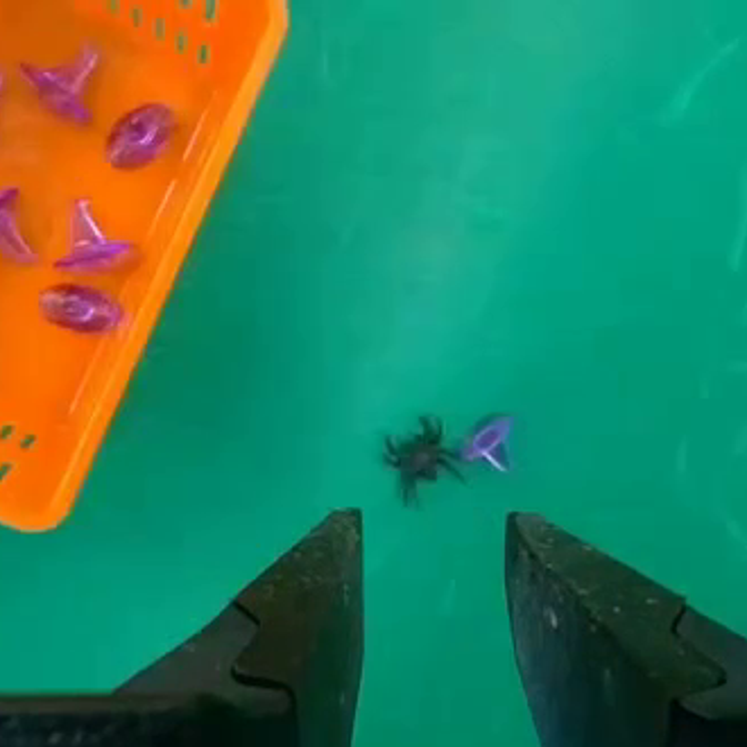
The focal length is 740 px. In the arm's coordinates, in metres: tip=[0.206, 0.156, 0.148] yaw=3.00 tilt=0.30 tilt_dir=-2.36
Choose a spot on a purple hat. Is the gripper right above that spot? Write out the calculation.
Purple hat: at (492, 442)
Where the gripper would land: (321, 423)
Gap right in the picture ≈ 0.064 m
Gap up in the picture ≈ -0.009 m
Picture right, in the arm's axes = (cos(yaw), sin(yaw)) = (cos(3.00), sin(3.00)) = (-0.990, 0.141)
Picture up, in the arm's axes = (-sin(yaw), cos(yaw)) = (-0.141, -0.990)
Move = gap right · picture right + gap up · picture up = 0.064 · (-0.990, 0.141) + (-0.009) · (-0.141, -0.990) = (-0.062, 0.018) m
New position = tip + move = (0.206, 0.156) + (-0.062, 0.018) = (0.144, 0.174) m
Distance to move = √((-0.062)² + 0.018²) = 0.065 m
Lined up (within 0.02 m)? 0.065 ≥ 0.02, so no
